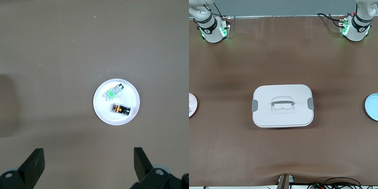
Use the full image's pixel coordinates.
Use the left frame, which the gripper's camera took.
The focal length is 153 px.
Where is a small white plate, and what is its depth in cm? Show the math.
Location: (104, 108)
Opposite edges: (100, 118), (133, 85)
Apparent size = sqrt((133 - 100)^2 + (118 - 85)^2) = 47 px
Real size ≈ 18.6 cm
Distance = focal length * real size / apparent size = 153 * 18.6 / 47 = 60.5 cm
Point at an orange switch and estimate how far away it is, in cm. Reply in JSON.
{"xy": [120, 109], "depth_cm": 58.3}
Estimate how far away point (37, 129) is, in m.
0.619
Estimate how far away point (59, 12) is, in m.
0.607
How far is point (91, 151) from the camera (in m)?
0.623
